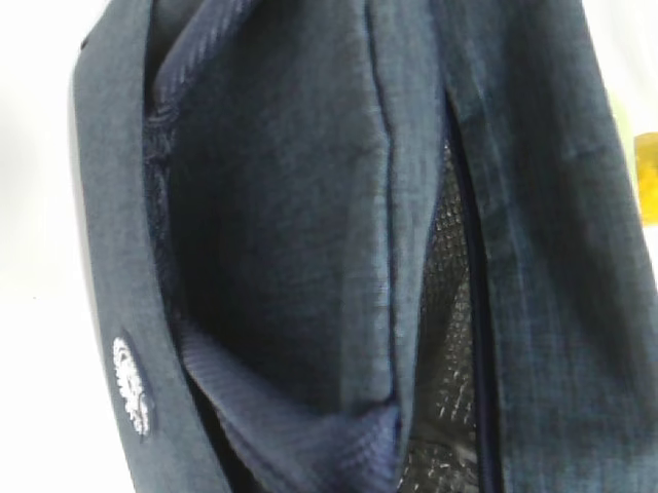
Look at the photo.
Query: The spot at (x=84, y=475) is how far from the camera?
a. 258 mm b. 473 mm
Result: a.
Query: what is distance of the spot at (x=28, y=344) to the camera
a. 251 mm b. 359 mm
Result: a.
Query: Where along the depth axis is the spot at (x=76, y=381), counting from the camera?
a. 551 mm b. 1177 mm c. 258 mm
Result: c.
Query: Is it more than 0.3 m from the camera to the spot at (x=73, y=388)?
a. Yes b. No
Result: b.
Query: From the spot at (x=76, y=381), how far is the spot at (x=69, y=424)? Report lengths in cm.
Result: 2.1 cm
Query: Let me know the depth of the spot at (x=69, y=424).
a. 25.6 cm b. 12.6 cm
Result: a.
